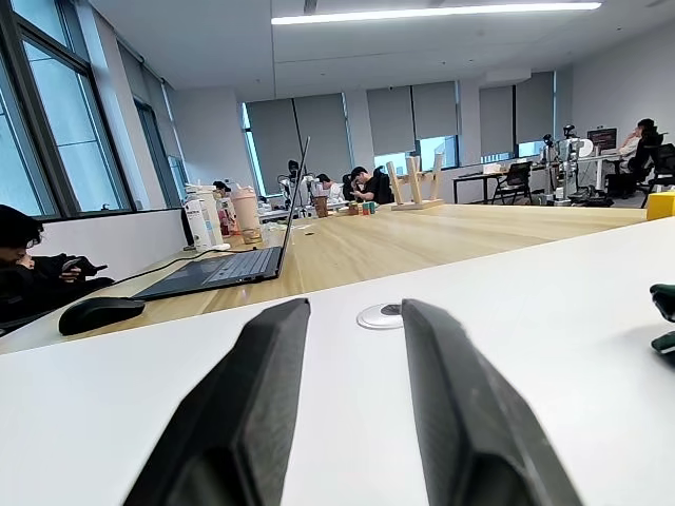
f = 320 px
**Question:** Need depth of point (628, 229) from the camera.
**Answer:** about 415 millimeters

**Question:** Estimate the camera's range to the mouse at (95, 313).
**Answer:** about 410 millimeters

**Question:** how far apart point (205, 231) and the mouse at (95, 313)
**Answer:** about 545 millimeters

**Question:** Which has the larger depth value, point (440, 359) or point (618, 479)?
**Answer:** point (618, 479)

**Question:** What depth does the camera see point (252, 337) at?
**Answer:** about 72 millimeters

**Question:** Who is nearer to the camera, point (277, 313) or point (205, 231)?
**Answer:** point (277, 313)

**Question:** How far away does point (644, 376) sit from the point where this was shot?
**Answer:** about 159 millimeters

